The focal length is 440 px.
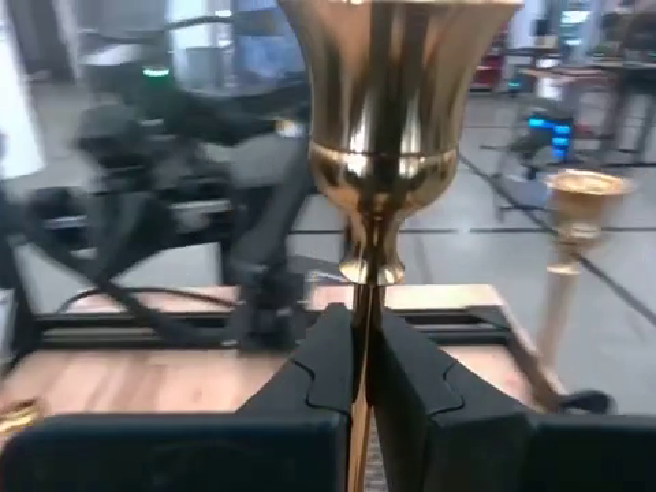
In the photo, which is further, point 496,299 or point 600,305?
point 600,305

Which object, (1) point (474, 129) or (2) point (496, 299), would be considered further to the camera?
(1) point (474, 129)

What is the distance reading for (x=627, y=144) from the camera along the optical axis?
4333mm

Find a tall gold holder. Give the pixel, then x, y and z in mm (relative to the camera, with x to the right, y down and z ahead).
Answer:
[379,123], at (9, -21, 77)

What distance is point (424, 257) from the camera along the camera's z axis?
9.032 ft

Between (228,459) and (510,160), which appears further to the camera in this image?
(510,160)

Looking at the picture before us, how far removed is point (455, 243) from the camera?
292.2 cm

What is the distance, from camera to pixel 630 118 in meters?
4.30

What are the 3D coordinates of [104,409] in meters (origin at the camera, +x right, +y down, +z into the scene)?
(-0.287, 0.210, 0.559)

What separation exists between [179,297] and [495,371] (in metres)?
0.52

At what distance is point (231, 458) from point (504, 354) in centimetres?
69.0

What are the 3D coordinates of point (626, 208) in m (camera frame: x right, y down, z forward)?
(2.290, -0.288, 3.429)

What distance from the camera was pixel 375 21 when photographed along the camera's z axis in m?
0.07

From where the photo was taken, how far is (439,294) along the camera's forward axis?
2.578 ft

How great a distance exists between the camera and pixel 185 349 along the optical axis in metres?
0.66

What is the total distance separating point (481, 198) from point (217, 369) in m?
3.39

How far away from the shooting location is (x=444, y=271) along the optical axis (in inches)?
102.99

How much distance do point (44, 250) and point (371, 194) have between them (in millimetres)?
646
